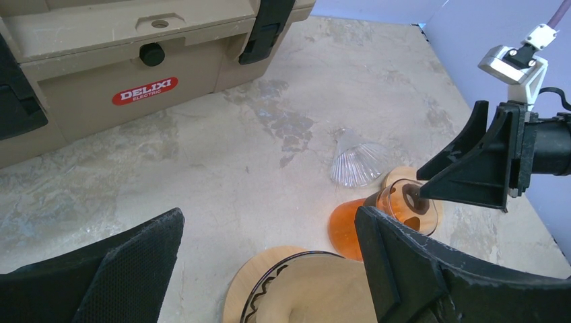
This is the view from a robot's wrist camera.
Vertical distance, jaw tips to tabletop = 23.4 cm
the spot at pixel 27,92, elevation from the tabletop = 14.4 cm
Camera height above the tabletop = 36.9 cm
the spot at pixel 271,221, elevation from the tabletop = 0.0 cm
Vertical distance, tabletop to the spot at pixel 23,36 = 18.0 cm
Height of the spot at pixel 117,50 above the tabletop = 16.7 cm
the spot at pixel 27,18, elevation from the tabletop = 18.3 cm
